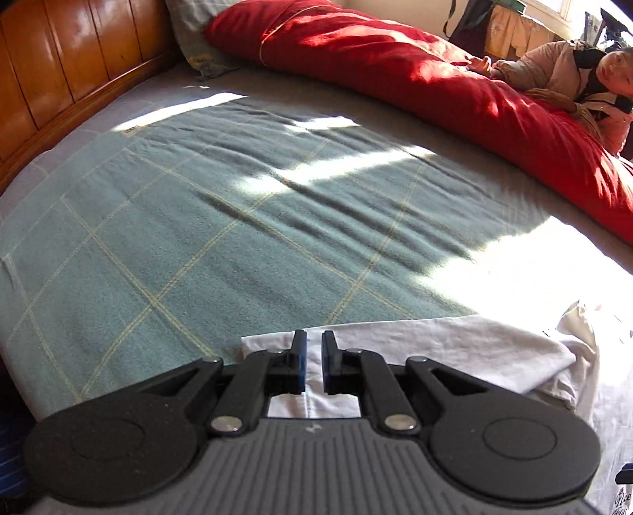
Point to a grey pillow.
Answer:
(190,23)

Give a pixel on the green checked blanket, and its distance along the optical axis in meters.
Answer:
(197,218), 0.331 meters

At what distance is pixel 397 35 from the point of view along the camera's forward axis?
0.525 metres

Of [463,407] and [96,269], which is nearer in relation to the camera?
[463,407]

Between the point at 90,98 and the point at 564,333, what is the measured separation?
3.512 ft

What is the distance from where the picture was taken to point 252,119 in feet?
1.542

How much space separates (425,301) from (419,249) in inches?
2.67

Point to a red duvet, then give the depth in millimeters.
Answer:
(415, 71), 468 millimeters

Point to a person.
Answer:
(573, 79)

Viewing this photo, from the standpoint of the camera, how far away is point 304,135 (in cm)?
44.3

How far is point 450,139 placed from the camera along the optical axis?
48.7 cm

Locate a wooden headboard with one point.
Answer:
(59, 59)

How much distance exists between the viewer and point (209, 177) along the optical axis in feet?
1.230

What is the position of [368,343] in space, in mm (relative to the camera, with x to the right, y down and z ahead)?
(50, 69, 259)

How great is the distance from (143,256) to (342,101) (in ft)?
1.535

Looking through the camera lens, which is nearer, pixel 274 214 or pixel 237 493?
pixel 237 493

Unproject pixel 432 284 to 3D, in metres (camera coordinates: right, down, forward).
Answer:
(0.128, 0.018, 0.302)

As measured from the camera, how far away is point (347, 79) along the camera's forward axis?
20.97 inches

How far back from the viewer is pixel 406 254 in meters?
0.322

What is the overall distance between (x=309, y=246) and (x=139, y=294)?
0.627ft

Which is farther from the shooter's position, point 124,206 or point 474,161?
point 474,161

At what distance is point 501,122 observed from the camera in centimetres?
43.0
